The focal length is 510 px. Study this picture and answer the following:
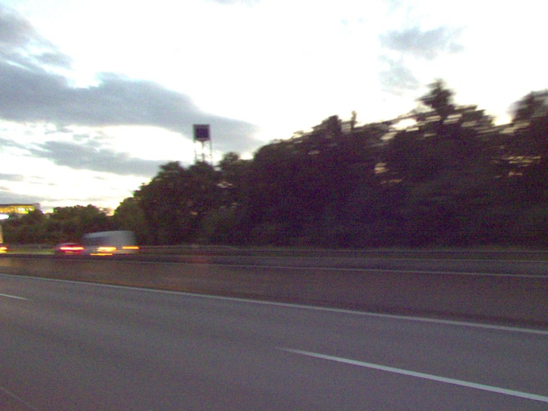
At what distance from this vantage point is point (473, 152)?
4259cm

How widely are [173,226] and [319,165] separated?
24.6 metres

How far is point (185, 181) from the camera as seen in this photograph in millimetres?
67353

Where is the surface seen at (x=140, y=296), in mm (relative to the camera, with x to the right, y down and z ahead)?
(-3986, 2692, 16100)

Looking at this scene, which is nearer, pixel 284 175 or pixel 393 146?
pixel 393 146

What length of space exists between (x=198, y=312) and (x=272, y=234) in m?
40.6

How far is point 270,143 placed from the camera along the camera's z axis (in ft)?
208

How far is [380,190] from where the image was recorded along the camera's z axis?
4304 cm

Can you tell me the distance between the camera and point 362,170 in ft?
143

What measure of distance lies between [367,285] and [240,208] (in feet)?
177

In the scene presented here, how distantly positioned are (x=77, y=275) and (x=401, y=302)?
17532 millimetres

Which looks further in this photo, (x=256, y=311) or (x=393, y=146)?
(x=393, y=146)

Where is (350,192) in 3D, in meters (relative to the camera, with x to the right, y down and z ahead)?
(8.04, -1.33, 53.28)

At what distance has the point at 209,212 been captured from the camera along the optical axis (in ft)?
224

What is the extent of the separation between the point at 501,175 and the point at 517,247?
24.6 ft

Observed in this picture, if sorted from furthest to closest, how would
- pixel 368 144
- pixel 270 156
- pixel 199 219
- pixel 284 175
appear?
pixel 199 219, pixel 270 156, pixel 284 175, pixel 368 144

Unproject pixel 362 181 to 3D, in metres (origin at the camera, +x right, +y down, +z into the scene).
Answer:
(7.76, -2.05, 44.17)

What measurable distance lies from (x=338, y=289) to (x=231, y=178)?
57.3 m

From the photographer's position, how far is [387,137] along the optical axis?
44.2 m

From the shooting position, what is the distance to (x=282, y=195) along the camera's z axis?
53.1 metres

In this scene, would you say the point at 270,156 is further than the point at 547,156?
Yes

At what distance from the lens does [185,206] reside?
68805mm

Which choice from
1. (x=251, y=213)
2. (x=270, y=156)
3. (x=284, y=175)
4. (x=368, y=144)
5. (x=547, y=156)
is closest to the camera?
(x=547, y=156)
